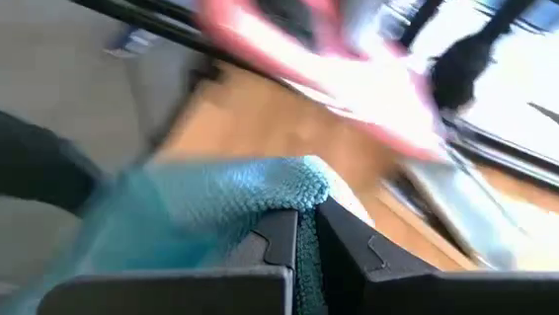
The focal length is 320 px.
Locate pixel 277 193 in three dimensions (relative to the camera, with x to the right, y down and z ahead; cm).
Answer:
(-0.1, 1.0, 9.0)

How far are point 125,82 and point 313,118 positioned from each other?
1178mm

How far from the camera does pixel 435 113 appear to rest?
50.0 centimetres

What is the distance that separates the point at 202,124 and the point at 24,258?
900 millimetres

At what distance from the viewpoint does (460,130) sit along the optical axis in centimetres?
56.7

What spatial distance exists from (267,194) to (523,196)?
62.7 cm

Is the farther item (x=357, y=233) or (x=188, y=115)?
(x=188, y=115)

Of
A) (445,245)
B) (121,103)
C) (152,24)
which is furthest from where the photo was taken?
(121,103)

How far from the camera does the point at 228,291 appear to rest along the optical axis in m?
0.035

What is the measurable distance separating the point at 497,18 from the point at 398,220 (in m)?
0.282

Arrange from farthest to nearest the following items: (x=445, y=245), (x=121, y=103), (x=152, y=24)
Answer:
(x=121, y=103)
(x=152, y=24)
(x=445, y=245)

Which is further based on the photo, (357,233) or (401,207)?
(401,207)

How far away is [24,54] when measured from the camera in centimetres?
135.1

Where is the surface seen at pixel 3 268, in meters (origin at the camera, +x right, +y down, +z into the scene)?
(-0.806, 0.323, 0.933)

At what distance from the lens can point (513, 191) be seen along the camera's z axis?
54.5 centimetres

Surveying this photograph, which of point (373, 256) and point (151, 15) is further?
point (151, 15)

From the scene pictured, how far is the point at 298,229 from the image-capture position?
82mm

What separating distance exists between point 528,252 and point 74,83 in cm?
157.1

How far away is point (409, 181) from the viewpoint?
1.572 feet

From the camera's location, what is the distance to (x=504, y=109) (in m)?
0.665

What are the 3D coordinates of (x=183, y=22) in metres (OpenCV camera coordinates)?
(-0.161, -0.226, 0.529)

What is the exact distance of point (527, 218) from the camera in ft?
1.702

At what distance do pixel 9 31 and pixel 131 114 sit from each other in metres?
0.709
